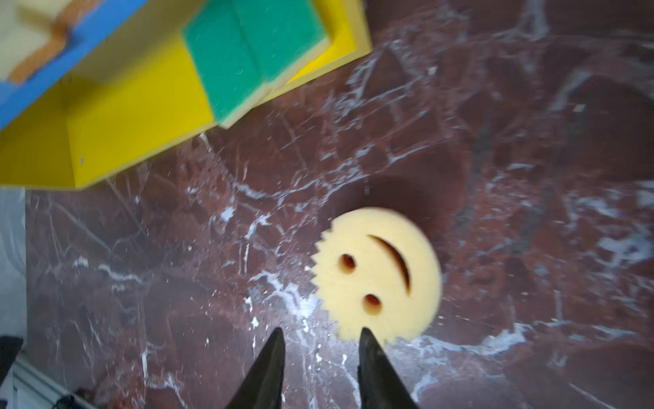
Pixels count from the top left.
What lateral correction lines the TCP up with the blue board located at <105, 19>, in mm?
119 mm left
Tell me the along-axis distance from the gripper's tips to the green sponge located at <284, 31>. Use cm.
19.2 cm
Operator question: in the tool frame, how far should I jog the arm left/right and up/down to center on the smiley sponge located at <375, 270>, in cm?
4.7 cm right; 3.6 cm down
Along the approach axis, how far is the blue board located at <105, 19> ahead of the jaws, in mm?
102 mm
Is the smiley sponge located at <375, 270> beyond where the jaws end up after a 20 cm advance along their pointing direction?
no
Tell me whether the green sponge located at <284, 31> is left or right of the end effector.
left
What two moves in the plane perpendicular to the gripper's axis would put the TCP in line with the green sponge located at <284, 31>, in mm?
27 mm left; 126 mm up
